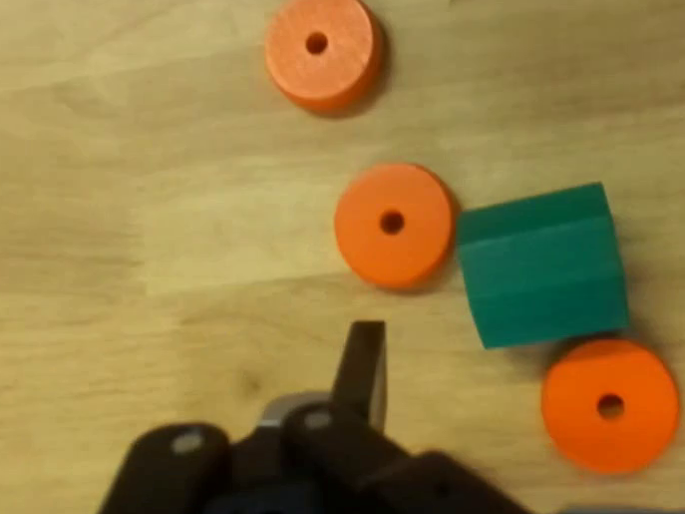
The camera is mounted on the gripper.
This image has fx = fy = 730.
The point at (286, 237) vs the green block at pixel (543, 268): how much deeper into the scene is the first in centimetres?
6.3
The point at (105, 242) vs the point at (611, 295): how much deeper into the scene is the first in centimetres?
8.7
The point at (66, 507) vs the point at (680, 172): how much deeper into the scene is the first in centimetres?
5.5
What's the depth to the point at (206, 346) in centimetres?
23.9
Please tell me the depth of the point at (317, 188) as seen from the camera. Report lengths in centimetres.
23.1
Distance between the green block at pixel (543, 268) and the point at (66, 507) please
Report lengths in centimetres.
17.7
